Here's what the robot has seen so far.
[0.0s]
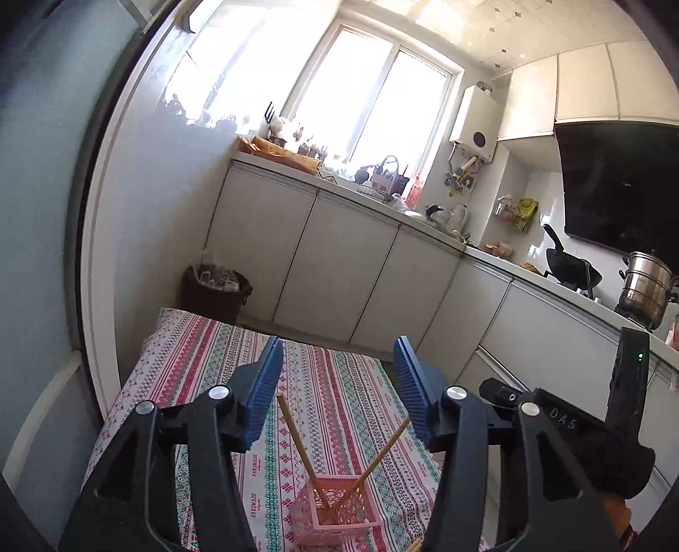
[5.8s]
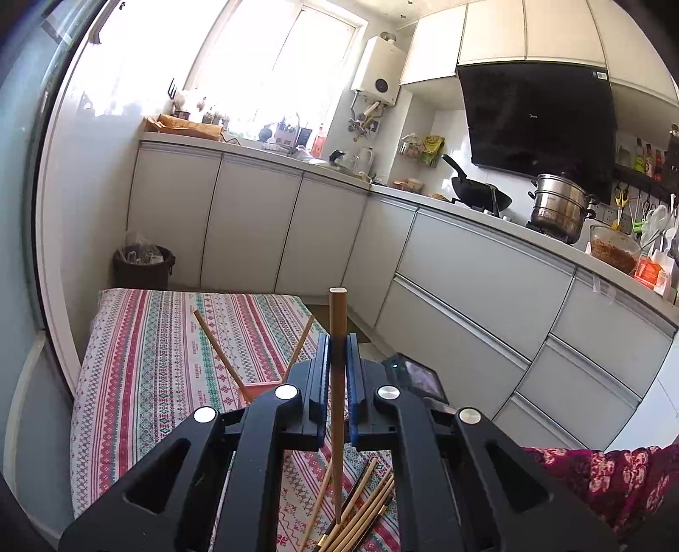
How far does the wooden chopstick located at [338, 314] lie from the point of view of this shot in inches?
~4.4 inches
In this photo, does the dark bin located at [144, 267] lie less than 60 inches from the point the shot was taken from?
yes
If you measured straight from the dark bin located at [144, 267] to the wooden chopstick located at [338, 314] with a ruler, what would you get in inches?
~37.7 inches
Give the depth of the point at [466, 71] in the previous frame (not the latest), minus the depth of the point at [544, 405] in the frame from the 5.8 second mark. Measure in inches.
33.7 inches
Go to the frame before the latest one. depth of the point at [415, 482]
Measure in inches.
~13.9 inches
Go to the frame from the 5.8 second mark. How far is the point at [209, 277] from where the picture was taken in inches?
~45.8 inches
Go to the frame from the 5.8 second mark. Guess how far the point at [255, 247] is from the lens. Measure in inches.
~48.1 inches
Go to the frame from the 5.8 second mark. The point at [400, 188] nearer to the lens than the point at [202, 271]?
no
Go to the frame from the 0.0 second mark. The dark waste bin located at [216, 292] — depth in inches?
~33.1 inches
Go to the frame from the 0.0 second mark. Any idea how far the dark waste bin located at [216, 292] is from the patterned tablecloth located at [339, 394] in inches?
~22.0 inches
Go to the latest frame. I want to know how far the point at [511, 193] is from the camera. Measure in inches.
~46.4 inches
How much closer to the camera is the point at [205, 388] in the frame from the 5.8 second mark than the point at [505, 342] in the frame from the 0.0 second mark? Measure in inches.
18.1 inches
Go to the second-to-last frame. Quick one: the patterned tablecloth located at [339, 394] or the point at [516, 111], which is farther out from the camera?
the point at [516, 111]
